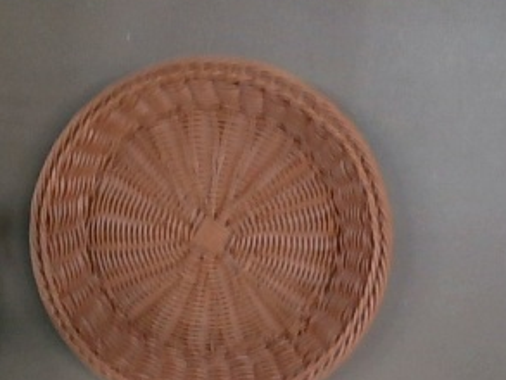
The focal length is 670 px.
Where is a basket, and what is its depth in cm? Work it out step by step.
Location: (211, 215)
Opposite edges: (30, 236), (391, 236)
Apparent size = 391 − 30 = 361 px
Physical size ≈ 29.3 cm
Distance from the camera = focal length × physical size ÷ apparent size = 670 × 29.3 ÷ 361 = 54.4 cm
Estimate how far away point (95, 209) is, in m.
0.581
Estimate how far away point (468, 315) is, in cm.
59.4
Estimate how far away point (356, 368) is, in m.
0.608
